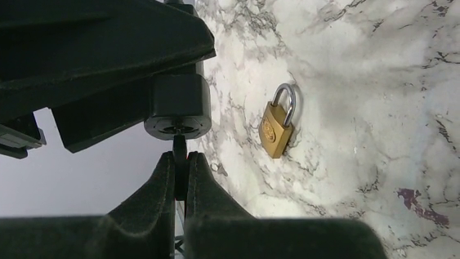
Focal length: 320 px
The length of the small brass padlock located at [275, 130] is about 2.3 inches.
